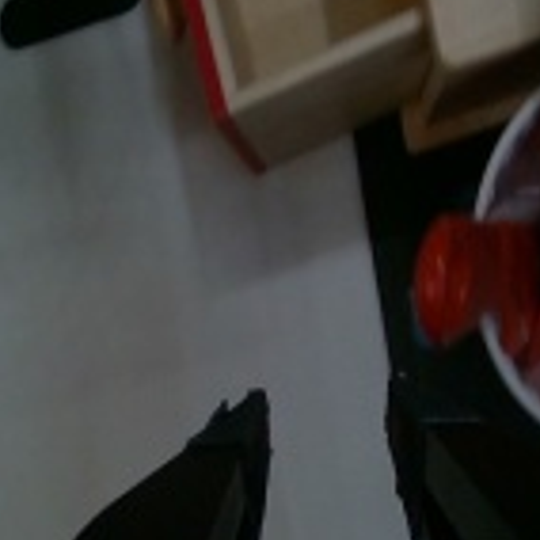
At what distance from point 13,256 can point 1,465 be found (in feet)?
0.266

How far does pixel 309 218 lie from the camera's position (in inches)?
11.85

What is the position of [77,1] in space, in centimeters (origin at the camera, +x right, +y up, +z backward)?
(-9.8, 10.2, -31.9)

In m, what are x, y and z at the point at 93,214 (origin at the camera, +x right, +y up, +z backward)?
(-0.090, 0.020, -0.312)

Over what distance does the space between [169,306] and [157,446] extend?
5.4cm

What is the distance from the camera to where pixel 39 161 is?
31.6 centimetres

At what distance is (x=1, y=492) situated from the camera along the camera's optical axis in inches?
12.10

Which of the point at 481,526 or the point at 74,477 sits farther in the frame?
the point at 74,477

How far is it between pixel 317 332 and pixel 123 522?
217 mm

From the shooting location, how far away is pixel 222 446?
10.9cm

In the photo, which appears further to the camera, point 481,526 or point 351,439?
point 351,439

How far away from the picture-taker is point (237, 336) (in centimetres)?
30.1

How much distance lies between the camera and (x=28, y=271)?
0.314m

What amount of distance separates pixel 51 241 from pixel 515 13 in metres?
0.230

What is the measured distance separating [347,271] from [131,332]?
11.2cm

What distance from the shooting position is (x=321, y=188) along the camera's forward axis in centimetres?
30.1

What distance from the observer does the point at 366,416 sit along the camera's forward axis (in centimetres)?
29.5

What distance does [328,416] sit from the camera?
0.296 m

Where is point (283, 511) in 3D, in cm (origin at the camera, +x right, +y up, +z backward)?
(0.7, -9.2, -29.7)

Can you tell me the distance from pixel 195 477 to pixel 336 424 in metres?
0.205
